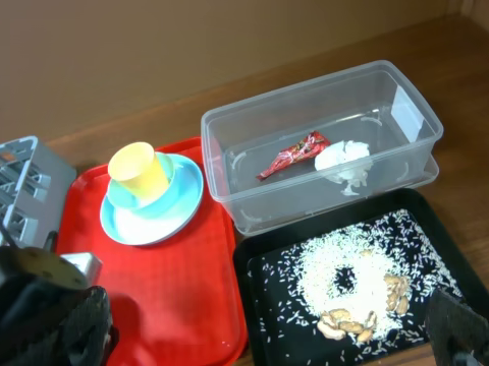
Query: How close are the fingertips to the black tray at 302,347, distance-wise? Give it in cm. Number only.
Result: 34.3
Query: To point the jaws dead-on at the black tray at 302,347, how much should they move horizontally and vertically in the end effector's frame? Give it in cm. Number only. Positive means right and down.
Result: [3.9, 27.2]
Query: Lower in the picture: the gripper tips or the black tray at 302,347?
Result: the black tray at 302,347
